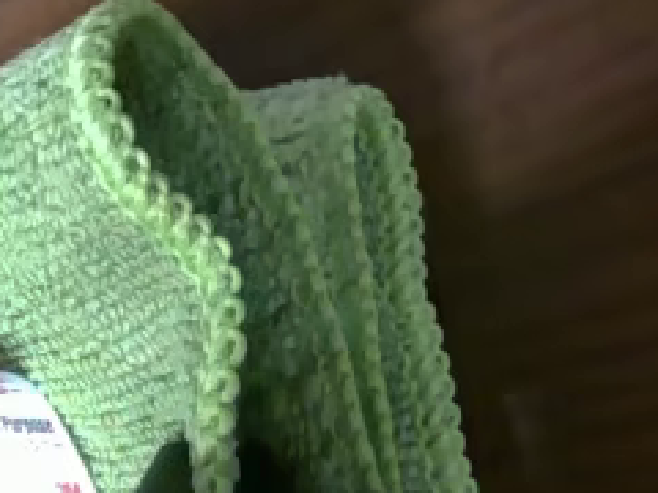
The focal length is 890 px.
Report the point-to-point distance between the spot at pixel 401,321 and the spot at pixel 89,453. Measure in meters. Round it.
0.05
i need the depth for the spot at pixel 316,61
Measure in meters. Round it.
0.11
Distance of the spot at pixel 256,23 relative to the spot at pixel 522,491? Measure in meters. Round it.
0.06
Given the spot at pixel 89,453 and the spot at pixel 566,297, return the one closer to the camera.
spot at pixel 566,297
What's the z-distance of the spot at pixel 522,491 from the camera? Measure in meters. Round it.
0.10
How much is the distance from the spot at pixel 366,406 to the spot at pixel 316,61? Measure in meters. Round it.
0.04
